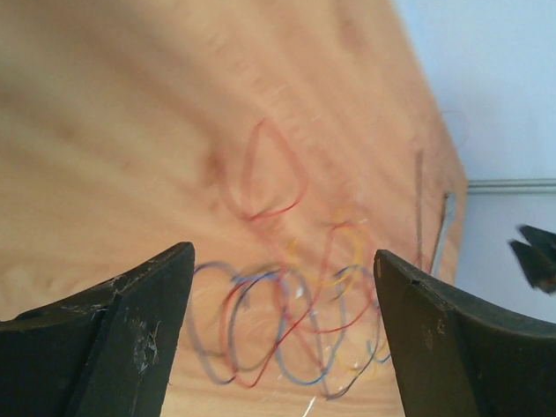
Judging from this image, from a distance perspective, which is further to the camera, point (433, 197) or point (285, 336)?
point (433, 197)

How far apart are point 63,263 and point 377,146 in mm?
426

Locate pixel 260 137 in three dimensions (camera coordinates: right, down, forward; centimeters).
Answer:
(-1.6, -6.6, 31.7)

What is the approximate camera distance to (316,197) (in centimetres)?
38.7

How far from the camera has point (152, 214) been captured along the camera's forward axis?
0.238 meters

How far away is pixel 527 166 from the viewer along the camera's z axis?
33.30 inches

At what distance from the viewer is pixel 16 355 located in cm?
5.4

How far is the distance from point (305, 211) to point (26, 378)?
322mm

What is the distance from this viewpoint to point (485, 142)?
0.810 m

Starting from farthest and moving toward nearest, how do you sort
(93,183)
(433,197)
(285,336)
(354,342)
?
(433,197), (354,342), (285,336), (93,183)

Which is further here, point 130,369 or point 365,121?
point 365,121

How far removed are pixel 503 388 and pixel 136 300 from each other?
0.283ft

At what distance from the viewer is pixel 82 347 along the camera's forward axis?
7.0 cm

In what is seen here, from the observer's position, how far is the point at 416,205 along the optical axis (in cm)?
62.9

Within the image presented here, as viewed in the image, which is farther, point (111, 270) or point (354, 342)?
point (354, 342)

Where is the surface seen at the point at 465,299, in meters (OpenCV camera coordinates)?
(0.049, 0.024, 0.088)

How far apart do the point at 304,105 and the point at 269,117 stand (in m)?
0.060

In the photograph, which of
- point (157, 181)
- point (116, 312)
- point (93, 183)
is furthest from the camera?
point (157, 181)

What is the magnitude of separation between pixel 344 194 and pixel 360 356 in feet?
0.756

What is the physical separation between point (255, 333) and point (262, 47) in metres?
0.264

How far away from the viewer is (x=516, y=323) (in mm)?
69

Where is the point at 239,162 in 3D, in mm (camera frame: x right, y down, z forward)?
(-33, -39, 299)

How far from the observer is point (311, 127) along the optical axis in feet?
1.239
